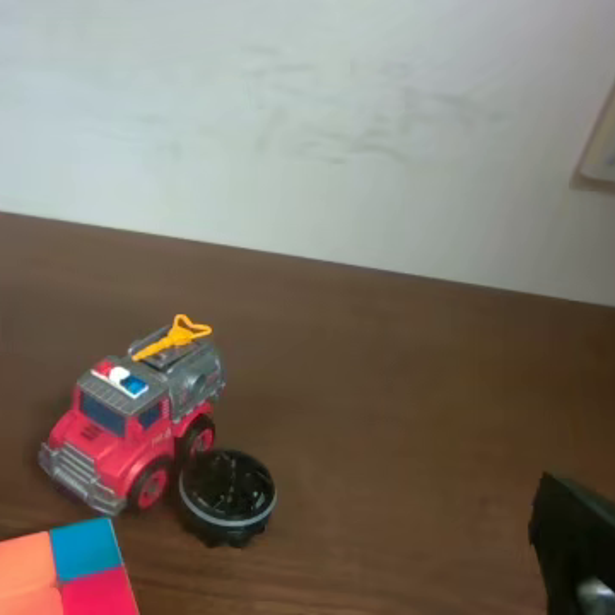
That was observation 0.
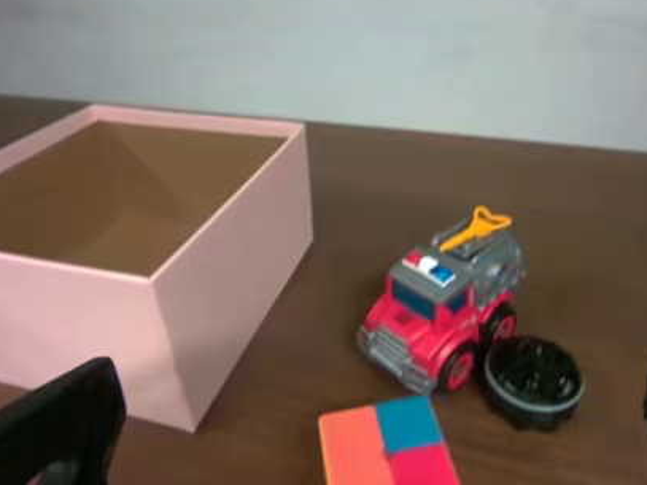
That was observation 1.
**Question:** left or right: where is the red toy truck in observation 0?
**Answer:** left

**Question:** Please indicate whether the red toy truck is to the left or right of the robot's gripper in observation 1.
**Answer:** right

